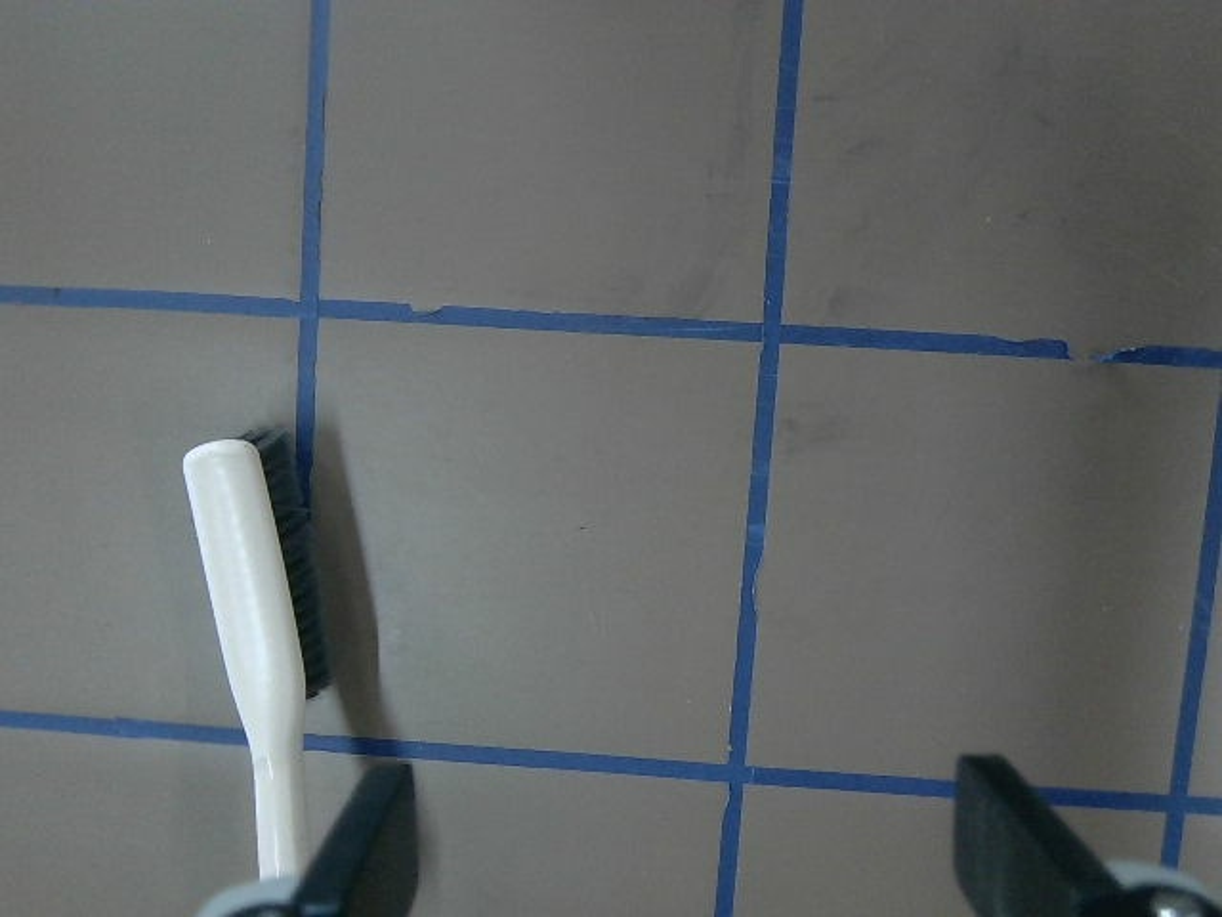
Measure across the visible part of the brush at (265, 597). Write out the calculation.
Actual span ≈ 17.9 cm
Endpoints: (235, 439), (303, 794)
Apparent span = √((303 − 235)² + (794 − 439)²) = 361 px
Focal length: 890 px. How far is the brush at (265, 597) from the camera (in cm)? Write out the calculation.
Distance from the camera = focal length × actual span ÷ apparent span = 890 × 17.9 ÷ 361 = 44.1 cm
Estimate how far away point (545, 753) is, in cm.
48.8
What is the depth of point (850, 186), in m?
0.45
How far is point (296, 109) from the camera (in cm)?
46.1
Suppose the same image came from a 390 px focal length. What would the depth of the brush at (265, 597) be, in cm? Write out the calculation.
Distance from the camera = focal length × actual span ÷ apparent span = 390 × 17.9 ÷ 361 = 19.3 cm
